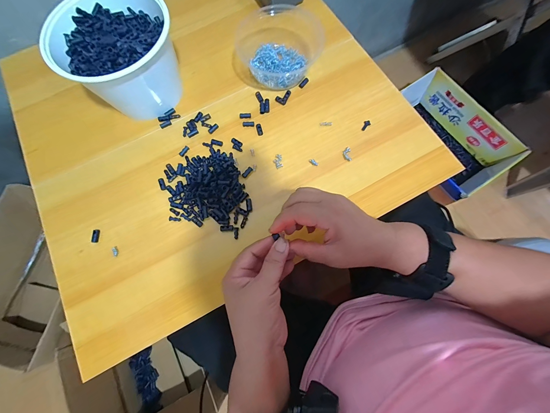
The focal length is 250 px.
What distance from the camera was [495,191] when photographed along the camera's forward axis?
87.2 cm

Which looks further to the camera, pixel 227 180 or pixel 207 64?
pixel 207 64

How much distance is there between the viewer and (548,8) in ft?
2.104

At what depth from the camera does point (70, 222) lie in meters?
0.357

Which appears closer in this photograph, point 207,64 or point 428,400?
point 428,400

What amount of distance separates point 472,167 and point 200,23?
37.50 inches

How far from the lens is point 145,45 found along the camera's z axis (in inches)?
12.60

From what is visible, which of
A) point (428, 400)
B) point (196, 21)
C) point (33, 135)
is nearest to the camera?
point (428, 400)

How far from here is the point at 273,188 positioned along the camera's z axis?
36.9 cm

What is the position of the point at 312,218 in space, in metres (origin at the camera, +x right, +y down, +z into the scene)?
(0.038, 0.012, 0.248)

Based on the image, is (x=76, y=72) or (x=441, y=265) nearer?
(x=441, y=265)

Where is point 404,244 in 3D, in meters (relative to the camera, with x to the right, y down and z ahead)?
(0.131, 0.038, 0.249)

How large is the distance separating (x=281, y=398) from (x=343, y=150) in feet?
1.065

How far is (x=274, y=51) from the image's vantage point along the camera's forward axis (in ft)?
1.398

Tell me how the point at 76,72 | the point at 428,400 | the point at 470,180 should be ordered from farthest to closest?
the point at 470,180, the point at 76,72, the point at 428,400

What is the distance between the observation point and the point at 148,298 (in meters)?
0.332

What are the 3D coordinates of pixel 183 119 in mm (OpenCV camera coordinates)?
(-152, -144, 408)

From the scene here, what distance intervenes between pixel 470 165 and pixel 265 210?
2.886 ft

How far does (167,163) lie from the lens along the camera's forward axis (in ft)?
1.262

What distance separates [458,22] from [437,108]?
33.8cm

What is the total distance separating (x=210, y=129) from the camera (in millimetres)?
399

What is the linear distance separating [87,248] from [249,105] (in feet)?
1.071

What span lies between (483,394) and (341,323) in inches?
6.35
